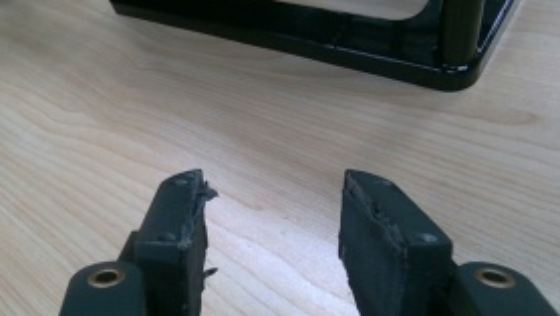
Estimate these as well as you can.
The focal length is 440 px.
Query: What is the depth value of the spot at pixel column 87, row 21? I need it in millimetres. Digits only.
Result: 343
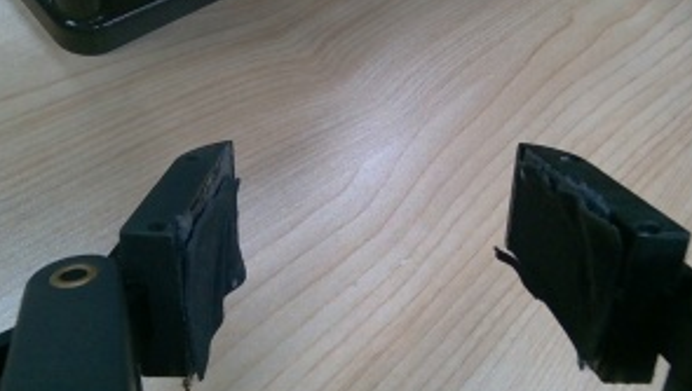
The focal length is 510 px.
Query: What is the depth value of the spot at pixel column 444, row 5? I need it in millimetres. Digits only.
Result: 236
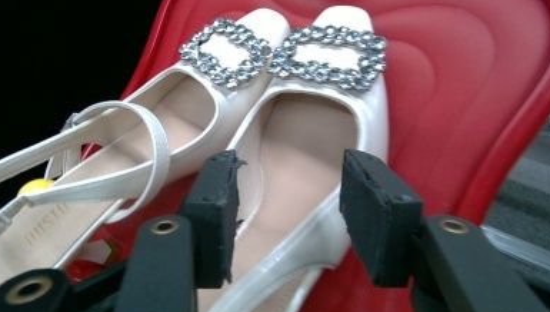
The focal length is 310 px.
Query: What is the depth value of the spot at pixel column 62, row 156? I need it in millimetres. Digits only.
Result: 185
